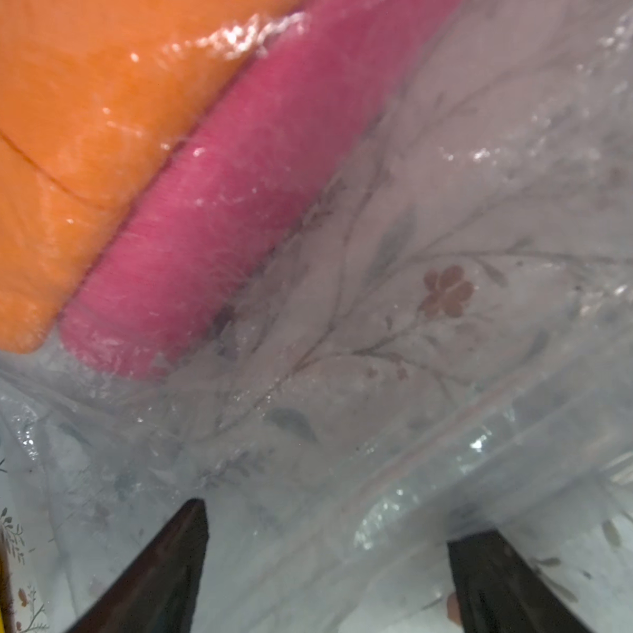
Q1. I want to know the distance between the gripper fingertips and the deep pink-red garment at (249, 172). I need it in millimetres. No need to be exact.
A1. 87mm

